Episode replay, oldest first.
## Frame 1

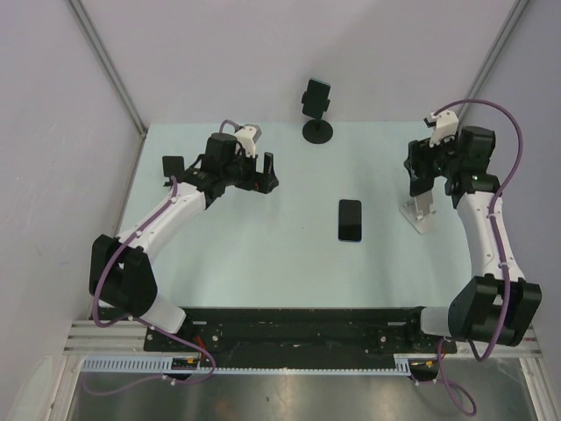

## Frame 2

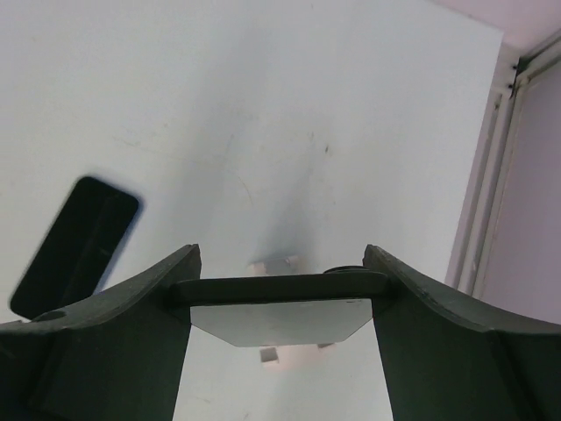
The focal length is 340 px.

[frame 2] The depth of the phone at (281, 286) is 10.1 cm.
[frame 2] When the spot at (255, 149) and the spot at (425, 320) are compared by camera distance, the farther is the spot at (255, 149).
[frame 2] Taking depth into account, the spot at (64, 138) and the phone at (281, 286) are 35.7 cm apart.
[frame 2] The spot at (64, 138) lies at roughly 35.6 cm from the camera.
